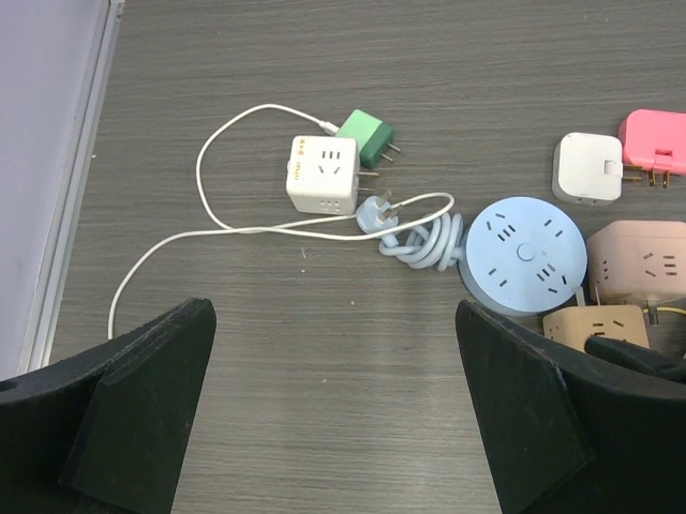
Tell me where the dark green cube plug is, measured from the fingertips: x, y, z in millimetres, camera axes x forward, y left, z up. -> (246, -30, 136)
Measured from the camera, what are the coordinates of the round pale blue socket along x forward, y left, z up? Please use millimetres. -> (347, -148, -5)
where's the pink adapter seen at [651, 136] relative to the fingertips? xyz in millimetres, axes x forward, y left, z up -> (229, -283, 130)
